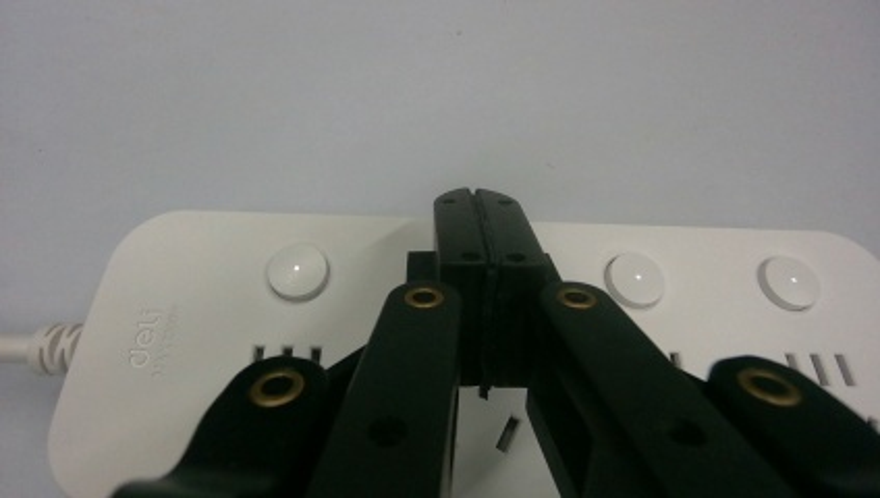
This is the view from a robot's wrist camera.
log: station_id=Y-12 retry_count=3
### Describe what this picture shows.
A black gripper reaches over a white power strip lying on a pale, plain surface. The strip has rounded corners, round white buttons along its far side and dark socket slots. A white cord comes out of its left end.

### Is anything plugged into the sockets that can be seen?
No, the visible socket slots are empty.

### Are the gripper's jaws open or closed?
They are closed.

### How wide is the round switch buttons at (295, 272) where the fingers would close on it, in centimetres?
1.5 cm

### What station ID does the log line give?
The station ID is Y-12.

### How far back from the lens is the round switch buttons at (295, 272), in centimetres?
10.8 cm

